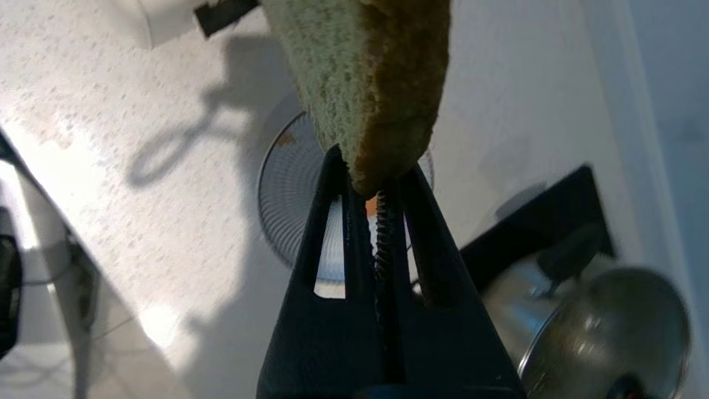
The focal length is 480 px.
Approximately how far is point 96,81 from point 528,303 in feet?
1.494

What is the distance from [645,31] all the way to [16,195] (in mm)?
1008

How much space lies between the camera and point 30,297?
91.4 centimetres

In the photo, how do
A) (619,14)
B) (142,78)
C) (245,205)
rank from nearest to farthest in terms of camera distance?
(142,78) → (245,205) → (619,14)

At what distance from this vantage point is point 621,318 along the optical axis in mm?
555

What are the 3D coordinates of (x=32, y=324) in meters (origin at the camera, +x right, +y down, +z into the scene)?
(-0.630, 0.245, 0.918)

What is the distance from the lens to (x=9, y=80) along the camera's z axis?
35.3 cm

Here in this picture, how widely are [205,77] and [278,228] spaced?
0.497 feet

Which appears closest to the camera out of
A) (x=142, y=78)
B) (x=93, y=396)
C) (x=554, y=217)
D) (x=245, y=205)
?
(x=142, y=78)

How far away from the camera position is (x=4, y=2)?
0.341 metres

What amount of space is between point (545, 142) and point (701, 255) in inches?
10.72

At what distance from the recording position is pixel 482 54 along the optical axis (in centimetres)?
53.6

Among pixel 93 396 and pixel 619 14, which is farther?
pixel 93 396

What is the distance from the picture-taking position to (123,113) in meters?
0.392

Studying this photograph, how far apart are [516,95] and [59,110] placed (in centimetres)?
46.6

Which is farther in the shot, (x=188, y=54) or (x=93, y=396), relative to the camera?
(x=93, y=396)

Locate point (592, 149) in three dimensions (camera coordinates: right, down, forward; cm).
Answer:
(30.1, -6.4, 63.4)

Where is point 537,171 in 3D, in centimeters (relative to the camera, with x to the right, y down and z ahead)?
(22.2, -3.5, 60.6)

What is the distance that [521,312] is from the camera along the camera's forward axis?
50.9 centimetres

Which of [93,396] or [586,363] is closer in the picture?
[586,363]

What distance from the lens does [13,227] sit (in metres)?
0.875

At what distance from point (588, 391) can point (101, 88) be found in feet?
1.948

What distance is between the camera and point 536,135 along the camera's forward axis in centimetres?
59.3
